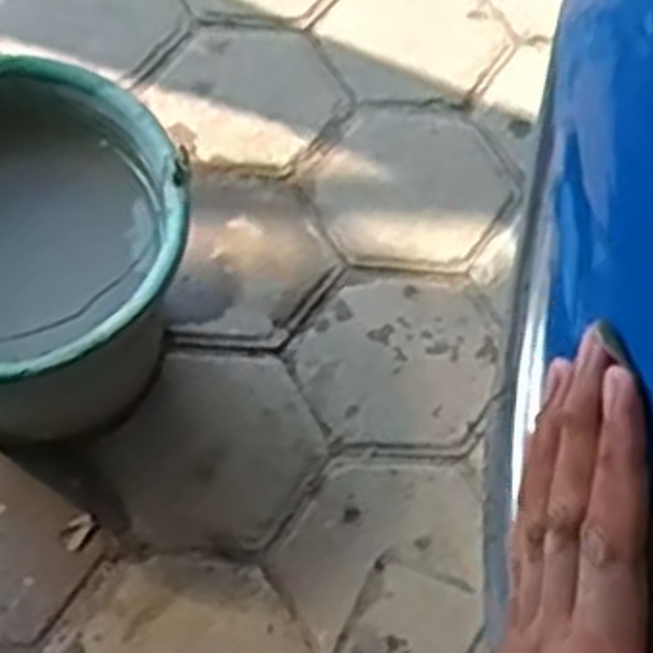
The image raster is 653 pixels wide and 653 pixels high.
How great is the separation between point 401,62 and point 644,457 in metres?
0.97

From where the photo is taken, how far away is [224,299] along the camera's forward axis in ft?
3.81

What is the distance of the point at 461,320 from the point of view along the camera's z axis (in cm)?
115.7

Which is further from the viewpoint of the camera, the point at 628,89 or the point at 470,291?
the point at 470,291

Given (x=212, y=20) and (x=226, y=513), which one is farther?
(x=212, y=20)

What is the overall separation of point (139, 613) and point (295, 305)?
0.33 m

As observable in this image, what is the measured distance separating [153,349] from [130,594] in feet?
0.74

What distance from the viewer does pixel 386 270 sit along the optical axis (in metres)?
1.19

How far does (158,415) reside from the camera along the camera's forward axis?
108.4cm

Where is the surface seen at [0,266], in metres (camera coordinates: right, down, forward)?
(-0.255, -0.046, 0.976)

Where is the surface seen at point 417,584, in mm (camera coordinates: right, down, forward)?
(76, 218, 1009)

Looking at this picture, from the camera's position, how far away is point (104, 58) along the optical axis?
4.264ft

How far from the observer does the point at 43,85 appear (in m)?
1.02

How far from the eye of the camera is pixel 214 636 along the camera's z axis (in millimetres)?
987

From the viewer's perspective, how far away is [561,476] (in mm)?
436

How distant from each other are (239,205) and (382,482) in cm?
32.8

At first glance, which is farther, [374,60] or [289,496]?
[374,60]

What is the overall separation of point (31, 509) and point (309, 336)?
298 millimetres

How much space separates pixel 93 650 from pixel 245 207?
0.46 meters

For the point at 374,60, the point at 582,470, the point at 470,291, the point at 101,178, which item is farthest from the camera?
the point at 374,60

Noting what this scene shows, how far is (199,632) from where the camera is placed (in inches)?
38.95

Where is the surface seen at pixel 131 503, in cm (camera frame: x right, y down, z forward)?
(-16.7, 15.2, 104.1)

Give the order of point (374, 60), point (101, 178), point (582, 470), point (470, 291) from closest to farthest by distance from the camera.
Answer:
point (582, 470) < point (101, 178) < point (470, 291) < point (374, 60)
